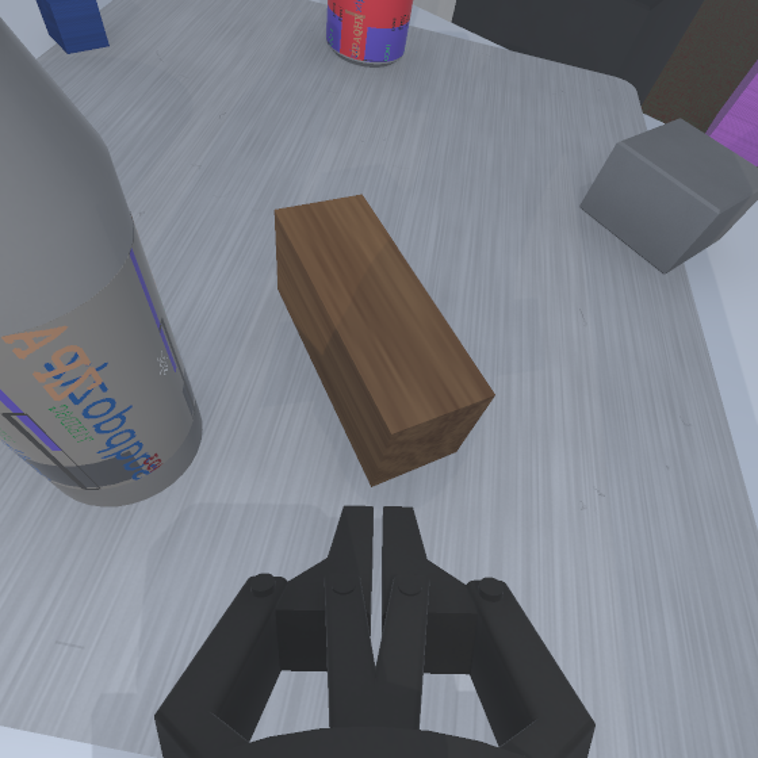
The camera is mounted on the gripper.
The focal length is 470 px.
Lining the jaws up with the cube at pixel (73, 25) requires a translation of 16.9 cm to the left and 16.8 cm up.
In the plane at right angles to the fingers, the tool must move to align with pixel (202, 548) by 5.2 cm to the left and 1.8 cm down.
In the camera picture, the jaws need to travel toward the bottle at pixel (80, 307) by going up.
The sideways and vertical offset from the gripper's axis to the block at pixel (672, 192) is 13.4 cm to the right and 8.1 cm up.
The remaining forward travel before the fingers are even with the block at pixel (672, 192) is 13.8 cm.
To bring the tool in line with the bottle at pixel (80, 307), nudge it left.
